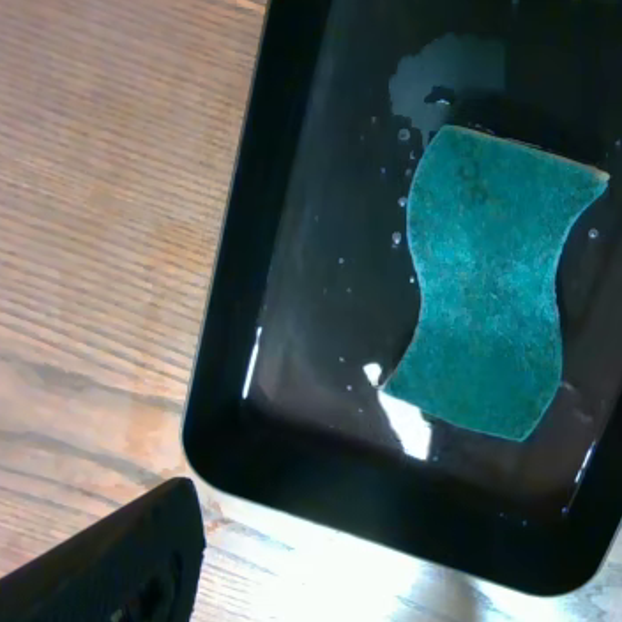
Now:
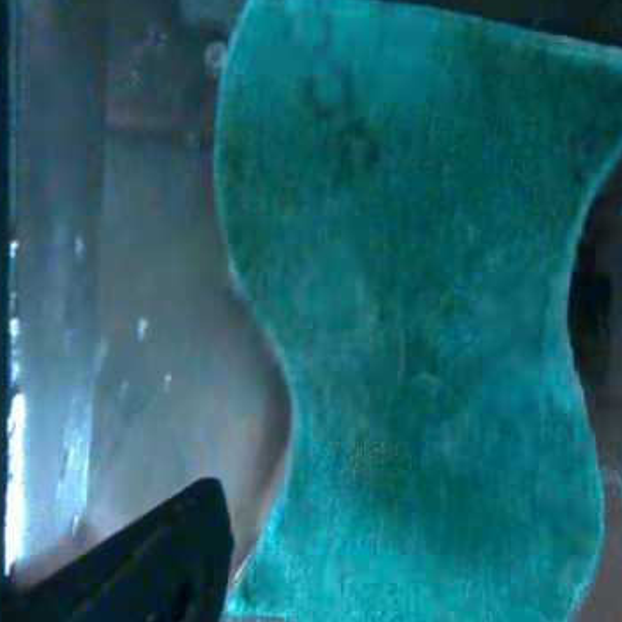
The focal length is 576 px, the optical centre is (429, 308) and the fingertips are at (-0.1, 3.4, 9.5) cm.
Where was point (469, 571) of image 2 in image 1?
[496, 389]
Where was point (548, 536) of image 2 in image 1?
[534, 377]
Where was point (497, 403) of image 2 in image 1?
[520, 312]
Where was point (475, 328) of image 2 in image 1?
[515, 276]
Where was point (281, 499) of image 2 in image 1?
[412, 347]
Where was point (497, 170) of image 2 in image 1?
[532, 211]
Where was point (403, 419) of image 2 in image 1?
[478, 312]
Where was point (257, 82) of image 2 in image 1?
[438, 162]
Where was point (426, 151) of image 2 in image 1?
[505, 199]
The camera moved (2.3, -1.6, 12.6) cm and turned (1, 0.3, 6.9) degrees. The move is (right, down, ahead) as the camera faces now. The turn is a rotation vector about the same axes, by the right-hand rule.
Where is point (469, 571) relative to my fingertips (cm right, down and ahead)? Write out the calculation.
Same point in image 1: (496, 389)
Lens distortion: small
With the camera's turn undone = (496, 389) rotated by (-1, -0.3, -6.9) degrees = (503, 391)
Shift in y = 391 - 571 = -180 px
Pixels from centre = 391 - 308 = 83 px
Depth = (focal length * move down - pixels from centre * move ahead) / shift = (576 * (-1.6) - 83 * 12.6) / (-180) = (-921.6 - 1045.8) / (-180) = -1967.4 / (-180) = 10.9 cm
Right of the camera = (x - centre x) * depth / focal length = (469 - 429) * 10.9 / 576 = 0.8 cm
Down from the camera = (y - centre y) * depth / focal length = (571 - 308) * 10.9 / 576 = 5.0 cm
Offset = (right, down, depth) - fingertips = (0.8, 5.0, 10.9) - (-0.1, 3.4, 9.5) = (0.9, 1.6, 1.4) cm
If I closed now, would that point be between the fingertips? no
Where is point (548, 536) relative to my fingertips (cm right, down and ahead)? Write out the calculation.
Same point in image 1: (534, 377)
Lens distortion: small
With the camera's turn undone = (534, 377) rotated by (-1, -0.3, -6.9) degrees = (539, 374)
Shift in y = 374 - 536 = -162 px
Pixels from centre = 374 - 308 = 66 px
Depth = (focal length * move down - pixels from centre * move ahead) / shift = (576 * (-1.6) - 66 * 12.6) / (-162) = (-921.6 - 831.6) / (-162) = -1753.2 / (-162) = 10.8 cm
Right of the camera = (x - centre x) * depth / focal length = (548 - 429) * 10.8 / 576 = 2.2 cm
Down from the camera = (y - centre y) * depth / focal length = (536 - 308) * 10.8 / 576 = 4.3 cm
Offset = (right, down, depth) - fingertips = (2.2, 4.3, 10.8) - (-0.1, 3.4, 9.5) = (2.3, 0.9, 1.3) cm
If I closed now, would that point be between the fingertips? maybe
